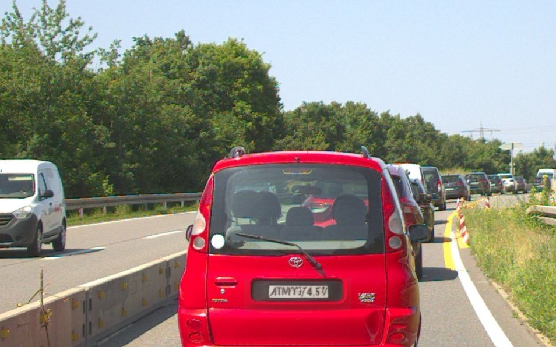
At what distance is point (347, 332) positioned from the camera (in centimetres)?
1301

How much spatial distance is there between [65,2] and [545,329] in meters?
55.1

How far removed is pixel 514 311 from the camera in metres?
21.7

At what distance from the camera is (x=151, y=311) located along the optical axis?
2008cm

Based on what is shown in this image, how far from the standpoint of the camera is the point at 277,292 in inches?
514

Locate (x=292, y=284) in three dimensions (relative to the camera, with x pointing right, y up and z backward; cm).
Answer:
(10, -72, -1301)

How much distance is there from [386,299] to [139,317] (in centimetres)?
654

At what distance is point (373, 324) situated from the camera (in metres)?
13.0

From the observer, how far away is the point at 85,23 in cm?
7370

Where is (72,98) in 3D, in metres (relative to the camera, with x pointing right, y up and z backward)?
(-7.49, 2.70, -73.31)

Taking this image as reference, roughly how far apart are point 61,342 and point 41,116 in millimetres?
57270

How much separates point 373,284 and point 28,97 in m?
57.4

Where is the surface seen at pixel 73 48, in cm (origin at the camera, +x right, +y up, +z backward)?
(-745, 452, -7307)

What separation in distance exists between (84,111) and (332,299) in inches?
2531

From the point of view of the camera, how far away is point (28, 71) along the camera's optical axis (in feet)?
236

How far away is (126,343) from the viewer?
17557 mm

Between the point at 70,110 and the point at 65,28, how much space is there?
9.83 ft

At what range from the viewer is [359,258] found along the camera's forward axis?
13029 mm
